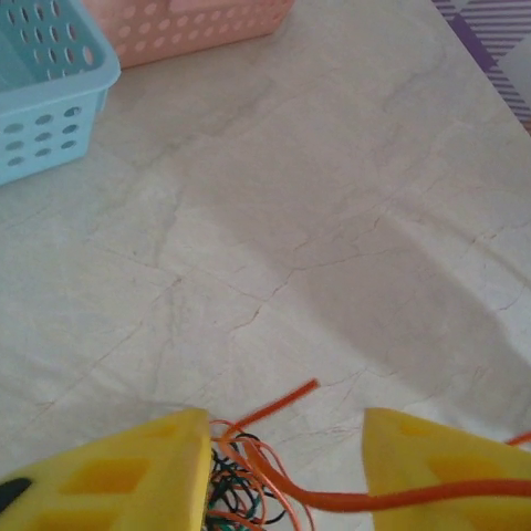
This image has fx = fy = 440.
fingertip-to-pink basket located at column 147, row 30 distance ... 0.278 metres.
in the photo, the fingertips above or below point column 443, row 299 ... Below.
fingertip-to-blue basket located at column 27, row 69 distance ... 0.289 metres.
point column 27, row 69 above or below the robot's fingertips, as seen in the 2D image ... Above.
